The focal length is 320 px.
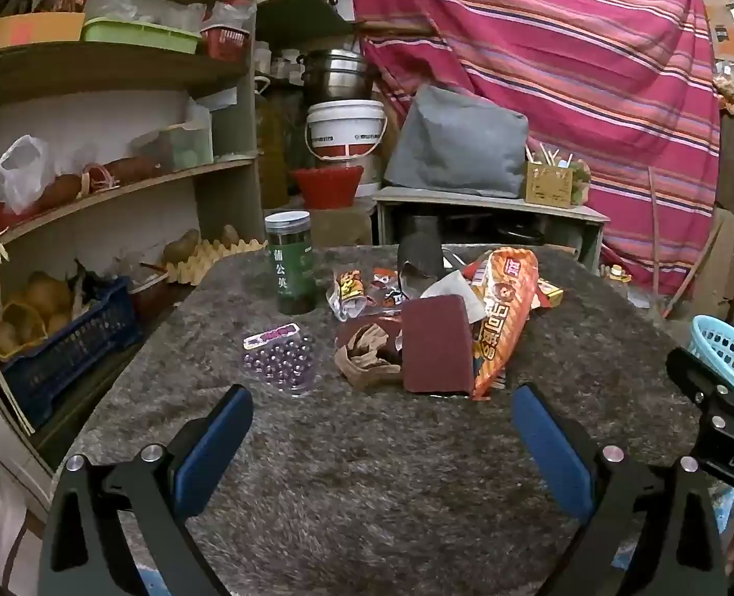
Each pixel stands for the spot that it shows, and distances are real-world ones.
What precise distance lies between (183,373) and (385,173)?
1.025 metres

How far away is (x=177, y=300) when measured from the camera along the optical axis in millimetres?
661

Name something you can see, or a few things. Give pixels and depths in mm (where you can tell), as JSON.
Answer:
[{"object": "grey shaggy table", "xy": [382, 475], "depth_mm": 197}, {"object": "green jar", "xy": [292, 264], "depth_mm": 387}, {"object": "maroon box", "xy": [436, 346], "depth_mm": 268}, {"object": "orange snack bag", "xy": [503, 316], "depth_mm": 259}, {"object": "blue crate", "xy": [67, 346]}]

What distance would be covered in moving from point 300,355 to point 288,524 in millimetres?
179

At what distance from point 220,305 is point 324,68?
96.9cm

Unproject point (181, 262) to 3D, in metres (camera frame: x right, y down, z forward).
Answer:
(-0.526, -0.100, 0.791)

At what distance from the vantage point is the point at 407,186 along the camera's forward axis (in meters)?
1.093

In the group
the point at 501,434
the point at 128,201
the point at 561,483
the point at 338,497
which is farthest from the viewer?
the point at 128,201

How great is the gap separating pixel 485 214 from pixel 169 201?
3.437 ft

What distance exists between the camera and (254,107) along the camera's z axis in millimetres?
771

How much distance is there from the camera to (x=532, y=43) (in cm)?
84.9

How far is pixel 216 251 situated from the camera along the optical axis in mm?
879

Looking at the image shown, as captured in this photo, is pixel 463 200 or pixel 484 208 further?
pixel 484 208

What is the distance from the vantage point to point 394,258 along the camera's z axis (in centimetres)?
55.9

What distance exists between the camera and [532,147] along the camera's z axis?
1.057 metres

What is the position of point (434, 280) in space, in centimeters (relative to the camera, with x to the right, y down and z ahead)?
(7.2, -1.9, 33.8)

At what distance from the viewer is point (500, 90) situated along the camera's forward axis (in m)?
0.999

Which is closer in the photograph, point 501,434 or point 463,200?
point 501,434
